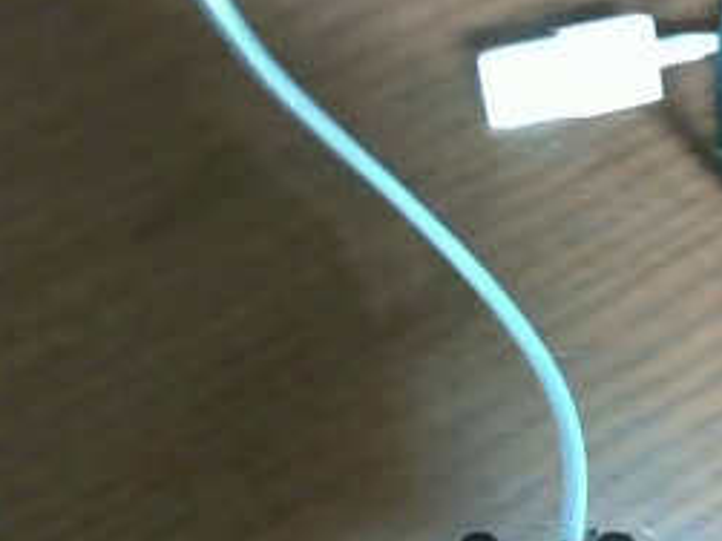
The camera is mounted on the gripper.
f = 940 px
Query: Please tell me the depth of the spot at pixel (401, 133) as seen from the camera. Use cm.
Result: 14.3 centimeters
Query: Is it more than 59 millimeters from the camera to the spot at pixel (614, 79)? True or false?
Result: true
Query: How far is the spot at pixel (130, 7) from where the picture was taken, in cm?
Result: 14.3 centimeters
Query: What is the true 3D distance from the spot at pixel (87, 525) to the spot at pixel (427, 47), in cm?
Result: 8.4 centimeters
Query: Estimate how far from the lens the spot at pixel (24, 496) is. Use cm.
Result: 13.7 centimeters
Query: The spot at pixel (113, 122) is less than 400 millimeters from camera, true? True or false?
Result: true
